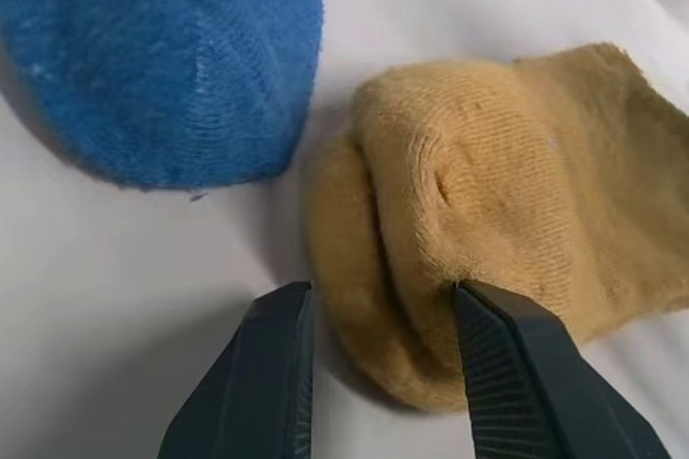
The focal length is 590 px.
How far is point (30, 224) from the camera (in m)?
0.093
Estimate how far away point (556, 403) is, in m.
0.066
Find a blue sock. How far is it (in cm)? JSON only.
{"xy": [165, 29], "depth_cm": 10.0}
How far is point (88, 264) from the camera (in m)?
0.096
